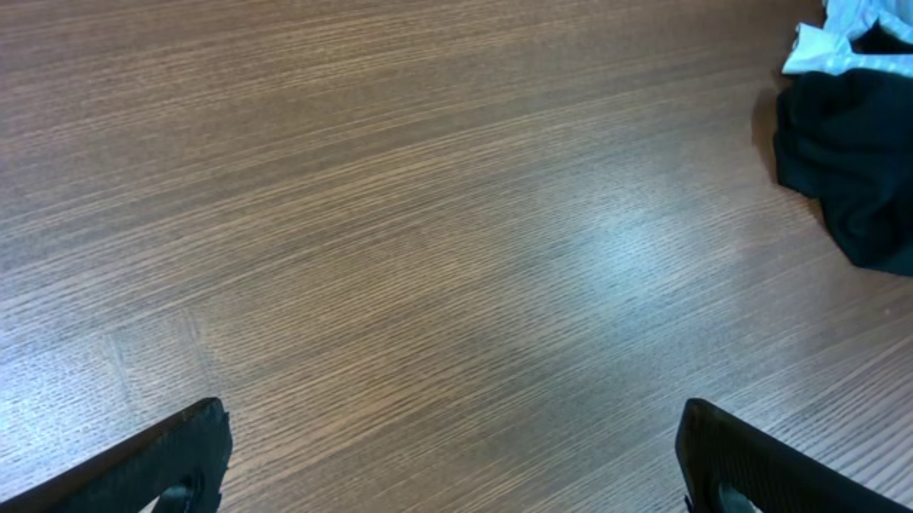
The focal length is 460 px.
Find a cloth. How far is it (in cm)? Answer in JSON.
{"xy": [845, 114], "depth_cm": 34.8}
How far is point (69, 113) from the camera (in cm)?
24.2
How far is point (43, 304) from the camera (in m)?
0.223
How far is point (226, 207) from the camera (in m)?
0.255
